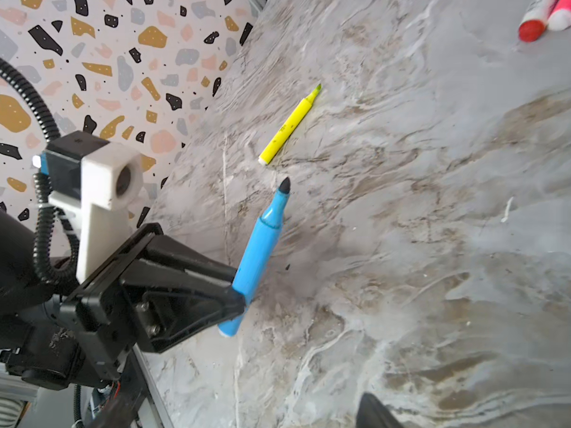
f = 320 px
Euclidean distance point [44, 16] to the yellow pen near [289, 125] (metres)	0.536
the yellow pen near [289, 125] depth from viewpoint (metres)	0.438
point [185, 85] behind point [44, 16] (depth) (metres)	0.181
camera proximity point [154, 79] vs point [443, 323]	point [443, 323]
